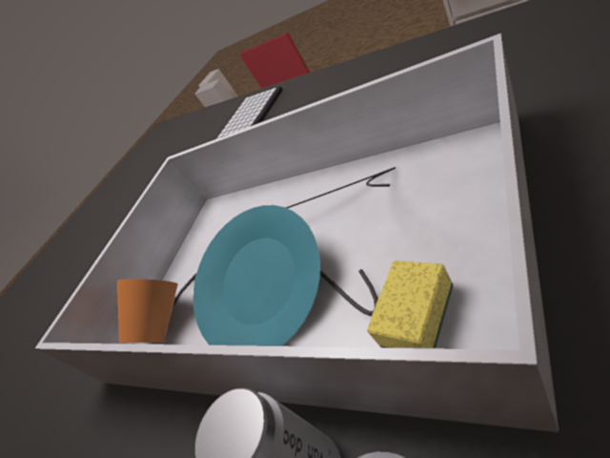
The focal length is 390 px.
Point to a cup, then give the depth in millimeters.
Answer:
(144, 309), 557 millimeters

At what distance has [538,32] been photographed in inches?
24.89

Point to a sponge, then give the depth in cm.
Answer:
[411, 305], 37.9 cm

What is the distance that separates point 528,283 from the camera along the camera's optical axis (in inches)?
10.13

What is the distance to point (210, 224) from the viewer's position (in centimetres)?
76.2

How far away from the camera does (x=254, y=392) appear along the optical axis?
30.2 cm

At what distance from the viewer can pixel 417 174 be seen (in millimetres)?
554

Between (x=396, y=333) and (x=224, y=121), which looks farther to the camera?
(x=224, y=121)

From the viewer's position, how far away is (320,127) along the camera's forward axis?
620 millimetres

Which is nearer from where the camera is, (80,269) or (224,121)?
(80,269)

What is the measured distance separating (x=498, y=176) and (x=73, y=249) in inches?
41.07

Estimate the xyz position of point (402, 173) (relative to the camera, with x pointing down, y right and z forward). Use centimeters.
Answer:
(-8.1, 14.2, 57.2)

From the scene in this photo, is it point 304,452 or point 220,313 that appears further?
point 220,313

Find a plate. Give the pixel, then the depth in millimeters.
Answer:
(256, 279), 542 millimeters

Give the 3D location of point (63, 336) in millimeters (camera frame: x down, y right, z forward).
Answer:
(154, -347, 565)

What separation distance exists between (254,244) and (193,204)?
11.62 inches

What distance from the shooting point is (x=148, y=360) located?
43.5cm

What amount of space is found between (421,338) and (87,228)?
105.3cm

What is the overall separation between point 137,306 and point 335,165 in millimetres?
381

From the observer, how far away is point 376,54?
89.0 centimetres
